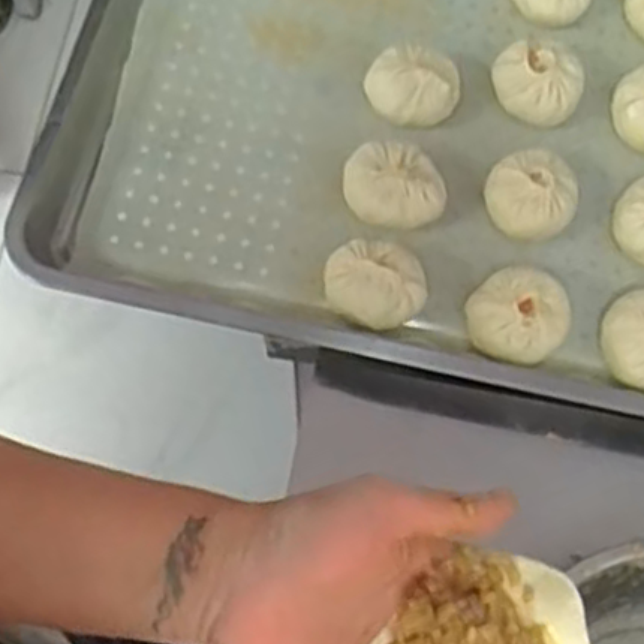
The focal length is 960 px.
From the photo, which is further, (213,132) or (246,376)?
(246,376)

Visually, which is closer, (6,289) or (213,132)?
(213,132)

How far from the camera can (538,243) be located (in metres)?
0.675

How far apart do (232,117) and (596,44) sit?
0.290 meters

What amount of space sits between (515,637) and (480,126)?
1.383 ft

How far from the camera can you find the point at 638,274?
67.3cm

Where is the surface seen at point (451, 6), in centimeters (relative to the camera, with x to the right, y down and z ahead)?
(10.2, -24.8, 75.3)

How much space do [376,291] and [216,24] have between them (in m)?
0.270

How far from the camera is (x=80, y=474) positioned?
0.403 m

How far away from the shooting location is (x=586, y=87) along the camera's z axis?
72.0 centimetres

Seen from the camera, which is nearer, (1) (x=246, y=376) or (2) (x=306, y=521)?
(2) (x=306, y=521)

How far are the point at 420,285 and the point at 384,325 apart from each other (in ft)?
0.117

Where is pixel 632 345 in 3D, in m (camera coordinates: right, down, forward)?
(0.203, 0.015, 0.620)

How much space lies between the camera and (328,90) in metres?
0.730

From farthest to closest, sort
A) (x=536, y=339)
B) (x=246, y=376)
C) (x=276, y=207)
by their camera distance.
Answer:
(x=246, y=376), (x=276, y=207), (x=536, y=339)

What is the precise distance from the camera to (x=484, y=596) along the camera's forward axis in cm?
39.6

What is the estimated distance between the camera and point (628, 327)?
625mm

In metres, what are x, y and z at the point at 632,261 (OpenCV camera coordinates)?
(0.219, -0.043, 0.667)

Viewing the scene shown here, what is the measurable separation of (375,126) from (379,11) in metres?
0.101

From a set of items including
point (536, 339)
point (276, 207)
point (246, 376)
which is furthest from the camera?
point (246, 376)

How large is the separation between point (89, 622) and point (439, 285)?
0.370 meters

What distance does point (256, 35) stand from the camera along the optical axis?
2.445 ft

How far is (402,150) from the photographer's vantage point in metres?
0.661
